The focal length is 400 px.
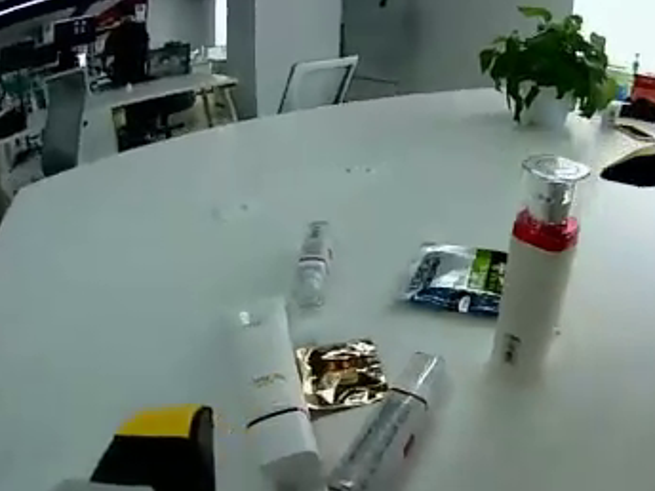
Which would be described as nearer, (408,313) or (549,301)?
(549,301)

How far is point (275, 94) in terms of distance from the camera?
9.252 feet

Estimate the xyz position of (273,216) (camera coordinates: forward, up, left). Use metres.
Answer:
(0.560, 0.040, 0.077)

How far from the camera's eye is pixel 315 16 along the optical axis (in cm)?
269.0

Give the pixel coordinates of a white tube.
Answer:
(271,392)

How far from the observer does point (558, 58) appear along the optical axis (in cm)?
79.8

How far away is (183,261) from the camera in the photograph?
18.71 inches

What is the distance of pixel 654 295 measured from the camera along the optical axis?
0.317 meters

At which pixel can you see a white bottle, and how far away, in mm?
(535,288), 229 mm

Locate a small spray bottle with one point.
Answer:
[311, 267]

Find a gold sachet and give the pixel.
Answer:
[336,373]

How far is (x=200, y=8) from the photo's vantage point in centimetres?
539.2

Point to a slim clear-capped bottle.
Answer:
[383, 429]

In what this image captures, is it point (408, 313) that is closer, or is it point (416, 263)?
point (408, 313)

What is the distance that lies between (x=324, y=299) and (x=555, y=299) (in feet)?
0.717

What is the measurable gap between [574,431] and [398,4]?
136.21 inches

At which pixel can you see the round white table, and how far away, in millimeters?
(119, 238), 542 millimeters

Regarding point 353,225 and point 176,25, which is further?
point 176,25

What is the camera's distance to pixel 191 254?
488 millimetres

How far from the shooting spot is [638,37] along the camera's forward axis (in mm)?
1604

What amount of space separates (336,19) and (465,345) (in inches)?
121.41

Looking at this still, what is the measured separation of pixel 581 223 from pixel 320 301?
36.6 cm

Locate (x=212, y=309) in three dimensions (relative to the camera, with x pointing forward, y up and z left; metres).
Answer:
(0.392, -0.063, 0.118)
